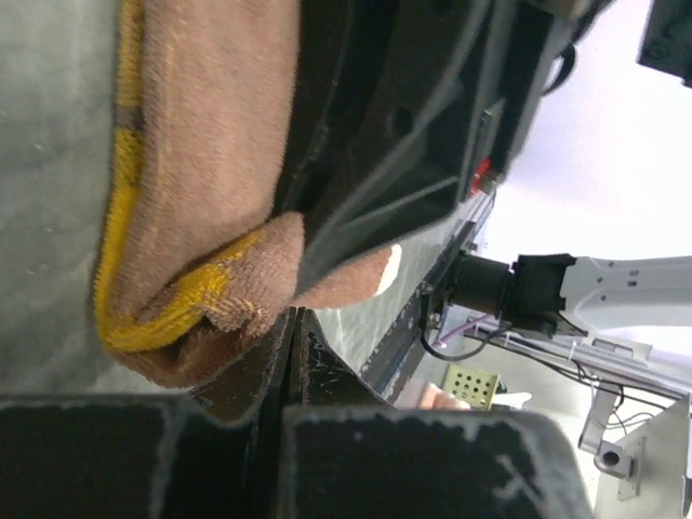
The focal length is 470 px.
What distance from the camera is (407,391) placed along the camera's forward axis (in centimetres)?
52.4

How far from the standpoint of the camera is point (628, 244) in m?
0.74

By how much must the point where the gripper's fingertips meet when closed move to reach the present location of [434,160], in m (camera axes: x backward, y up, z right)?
(-0.020, 0.054, 0.047)

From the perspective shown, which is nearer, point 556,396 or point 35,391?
point 35,391

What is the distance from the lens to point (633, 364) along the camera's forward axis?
2.744 feet

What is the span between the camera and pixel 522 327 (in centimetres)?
50.6

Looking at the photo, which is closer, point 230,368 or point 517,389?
point 230,368

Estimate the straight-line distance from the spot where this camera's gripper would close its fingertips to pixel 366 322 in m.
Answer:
0.20

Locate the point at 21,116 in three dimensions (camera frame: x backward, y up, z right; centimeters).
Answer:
(-9.3, 3.0, -6.8)

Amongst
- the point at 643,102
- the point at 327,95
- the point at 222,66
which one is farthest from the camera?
the point at 643,102

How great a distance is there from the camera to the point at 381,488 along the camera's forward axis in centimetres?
3.1

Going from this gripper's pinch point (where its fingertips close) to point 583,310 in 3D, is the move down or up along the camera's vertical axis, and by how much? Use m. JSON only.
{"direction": "down", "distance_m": 0.031}

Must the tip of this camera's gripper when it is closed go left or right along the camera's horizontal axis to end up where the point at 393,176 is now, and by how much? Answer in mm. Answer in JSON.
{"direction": "right", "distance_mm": 32}

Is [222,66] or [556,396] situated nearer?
[222,66]

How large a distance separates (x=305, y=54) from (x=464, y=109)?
0.169ft

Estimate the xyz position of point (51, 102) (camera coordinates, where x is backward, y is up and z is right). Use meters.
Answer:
(-0.098, 0.035, -0.065)

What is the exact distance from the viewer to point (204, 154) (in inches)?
4.53

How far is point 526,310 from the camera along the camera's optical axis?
1.641 feet

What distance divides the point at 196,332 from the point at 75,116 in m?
0.06

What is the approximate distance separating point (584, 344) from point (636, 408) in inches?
5.72

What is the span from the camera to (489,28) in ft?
0.39

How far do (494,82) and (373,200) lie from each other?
0.175 ft

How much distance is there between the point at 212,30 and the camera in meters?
0.11

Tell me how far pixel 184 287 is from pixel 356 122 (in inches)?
2.89

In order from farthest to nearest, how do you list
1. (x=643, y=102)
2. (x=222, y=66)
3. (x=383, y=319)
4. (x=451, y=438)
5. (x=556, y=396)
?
(x=556, y=396) > (x=643, y=102) > (x=383, y=319) > (x=222, y=66) > (x=451, y=438)

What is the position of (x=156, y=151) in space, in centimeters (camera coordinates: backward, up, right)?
(-10.6, 2.5, -4.4)
